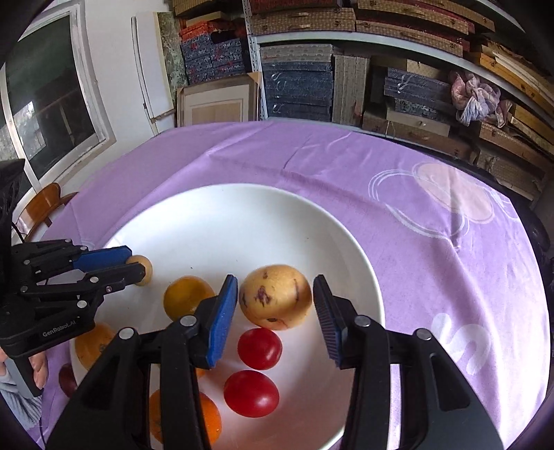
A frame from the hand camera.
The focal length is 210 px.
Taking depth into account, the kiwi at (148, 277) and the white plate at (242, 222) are 11 cm apart.
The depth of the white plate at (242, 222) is 21 cm.
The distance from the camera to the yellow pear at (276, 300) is 10 cm.
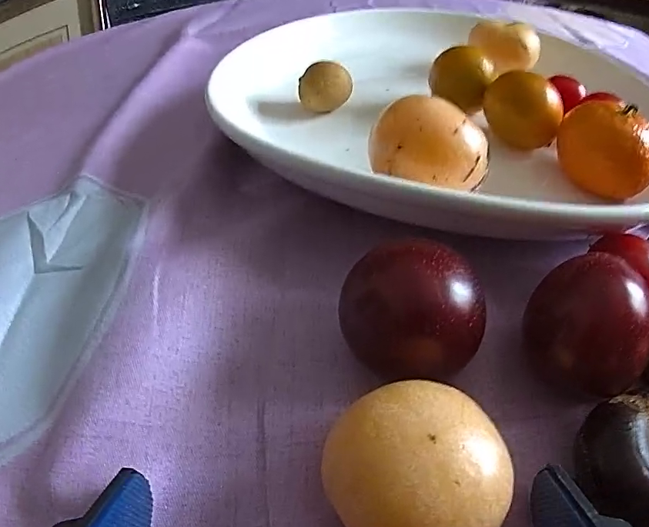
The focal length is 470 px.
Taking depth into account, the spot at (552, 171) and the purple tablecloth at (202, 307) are 16 cm apart.
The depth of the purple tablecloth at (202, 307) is 15 cm.
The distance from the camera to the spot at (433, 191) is 14 cm.
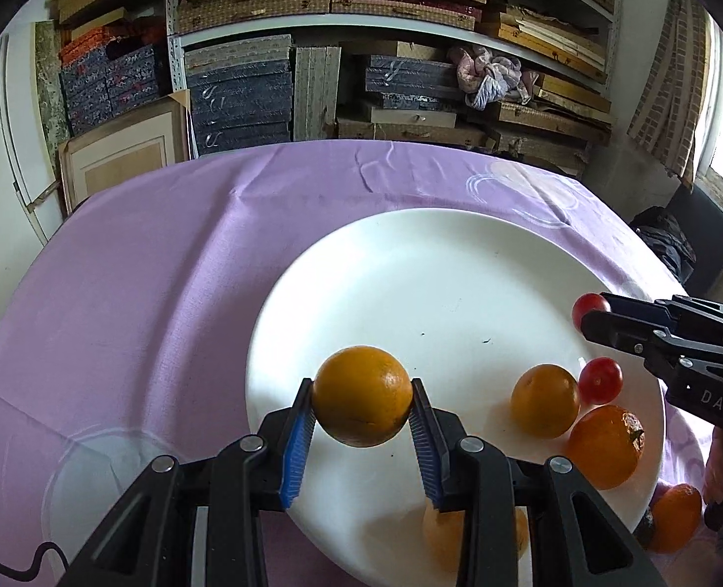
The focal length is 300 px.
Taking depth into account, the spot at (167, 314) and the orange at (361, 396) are 18 cm apart.
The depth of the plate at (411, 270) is 21 cm.
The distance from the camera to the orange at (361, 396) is 9 cm.
